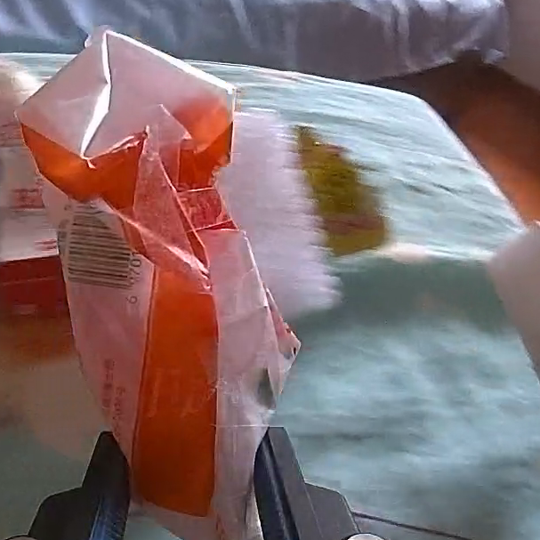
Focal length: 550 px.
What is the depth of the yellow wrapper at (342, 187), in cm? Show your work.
Physical span ≈ 4.9 cm
Endpoints: (330, 143), (362, 252)
Apparent span = sqrt((362 - 330)^2 + (252 - 143)^2) = 114 px
Distance = focal length * physical span / apparent span = 550 * 4.9 / 114 = 23.6 cm
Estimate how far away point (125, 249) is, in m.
0.106
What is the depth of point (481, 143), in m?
1.593
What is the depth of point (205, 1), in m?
0.580
